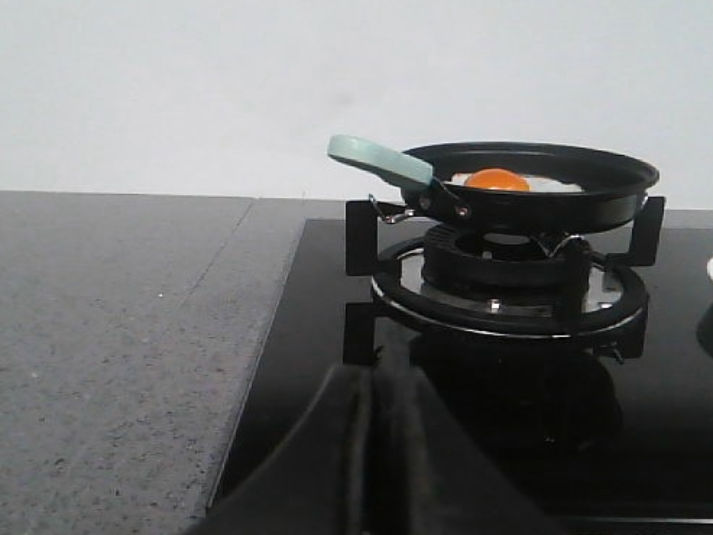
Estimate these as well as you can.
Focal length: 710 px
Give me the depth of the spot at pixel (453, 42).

Approximately 675 millimeters.

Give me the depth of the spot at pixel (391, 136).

Approximately 706 millimeters.

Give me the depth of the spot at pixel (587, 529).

Approximately 251 millimeters.

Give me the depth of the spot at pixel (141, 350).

Approximately 384 millimeters.

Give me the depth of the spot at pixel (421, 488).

Approximately 80 millimeters.

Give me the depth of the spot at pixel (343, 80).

Approximately 689 millimeters.

